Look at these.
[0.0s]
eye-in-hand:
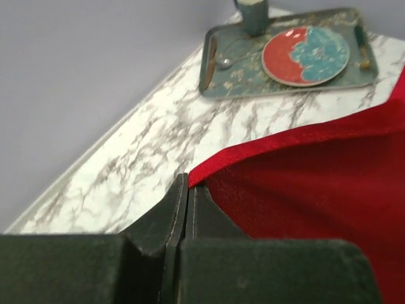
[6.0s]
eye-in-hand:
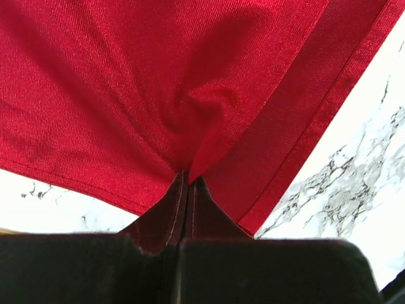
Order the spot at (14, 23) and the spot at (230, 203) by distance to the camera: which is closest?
spot at (14, 23)
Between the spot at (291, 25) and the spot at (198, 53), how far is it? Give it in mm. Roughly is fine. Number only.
38
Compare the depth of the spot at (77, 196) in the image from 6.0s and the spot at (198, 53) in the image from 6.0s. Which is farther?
spot at (77, 196) in the image from 6.0s
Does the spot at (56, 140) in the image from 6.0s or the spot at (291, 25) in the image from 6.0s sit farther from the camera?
spot at (56, 140) in the image from 6.0s
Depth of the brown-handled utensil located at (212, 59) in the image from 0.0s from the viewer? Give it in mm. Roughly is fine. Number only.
897
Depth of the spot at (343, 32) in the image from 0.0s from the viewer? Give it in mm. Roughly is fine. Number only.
836
